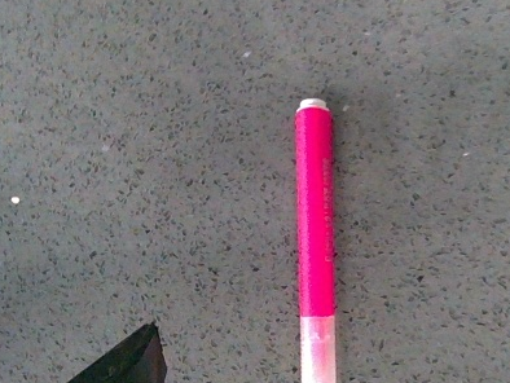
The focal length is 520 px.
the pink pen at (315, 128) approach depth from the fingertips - 5.7 in
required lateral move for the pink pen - left
